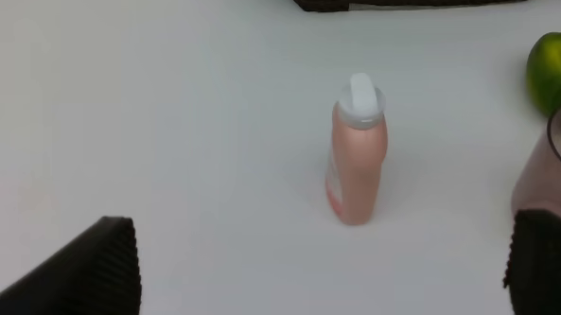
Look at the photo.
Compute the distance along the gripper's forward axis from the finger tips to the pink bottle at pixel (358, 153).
19.7 cm.
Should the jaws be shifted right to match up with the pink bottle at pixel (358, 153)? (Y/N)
Y.
